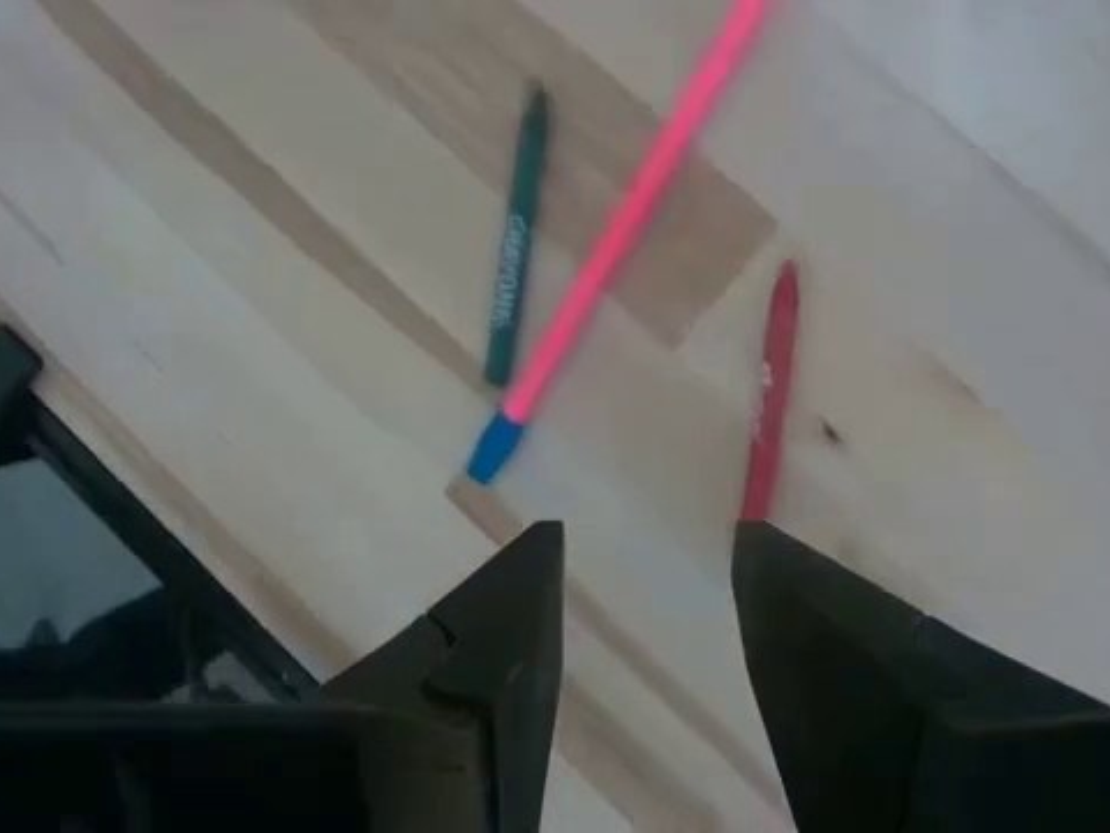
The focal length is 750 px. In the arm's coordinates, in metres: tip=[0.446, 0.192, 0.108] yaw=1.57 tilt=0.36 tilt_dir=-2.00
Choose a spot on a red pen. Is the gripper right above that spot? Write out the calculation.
Red pen: pixel (771, 394)
Where the gripper would land: (745, 406)
Gap right in the image ~ 0.007 m
Gap up in the image ~ 0.004 m
Image right, in the arm's axes = (cos(yaw), sin(yaw)) = (cos(1.57), sin(1.57)) = (0.001, 1.000)
Image up, in the arm's axes = (-sin(yaw), cos(yaw)) = (-1.000, 0.001)
Move = gap right * image right + gap up * image up = 0.007 * (0.001, 1.000) + 0.004 * (-1.000, 0.001) = (-0.004, 0.007) m
New position = tip + move = (0.446, 0.192) + (-0.004, 0.007) = (0.442, 0.199) m
Length of the move = sqrt((-0.004)**2 + 0.007**2) = 0.008 m
Lined up (within 0.02 m)? 0.008 < 0.02, so yes
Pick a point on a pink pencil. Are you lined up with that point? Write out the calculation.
Pink pencil: pixel (625, 232)
Where the gripper would land: (745, 406)
Gap right in the image ~ -0.036 m
Gap up in the image ~ 0.049 m
Image right, in the arm's axes = (cos(yaw), sin(yaw)) = (cos(1.57), sin(1.57)) = (0.001, 1.000)
Image up, in the arm's axes = (-sin(yaw), cos(yaw)) = (-1.000, 0.001)
Move = gap right * image right + gap up * image up = -0.036 * (0.001, 1.000) + 0.049 * (-1.000, 0.001) = (-0.049, -0.036) m
New position = tip + move = (0.446, 0.192) + (-0.049, -0.036) = (0.397, 0.156) m
Length of the move = sqrt((-0.049)**2 + (-0.036)**2) = 0.061 m
Lined up (within 0.02 m)? 0.061 >= 0.02, so no
